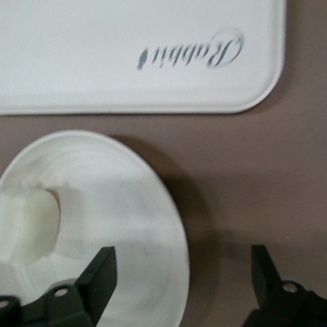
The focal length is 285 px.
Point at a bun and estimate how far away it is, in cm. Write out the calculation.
Position in the image: (24, 225)
Edges: (16, 264), (32, 187)
Apparent span = √((32 − 16)² + (264 − 187)²) = 79 px
Actual span ≈ 6.4 cm
Depth = focal length × actual span ÷ apparent span = 285 × 6.4 ÷ 79 = 23.1 cm
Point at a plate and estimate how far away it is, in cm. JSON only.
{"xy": [98, 187], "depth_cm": 24.4}
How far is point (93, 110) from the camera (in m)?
0.240
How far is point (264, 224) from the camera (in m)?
0.203
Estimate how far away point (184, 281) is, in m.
0.199
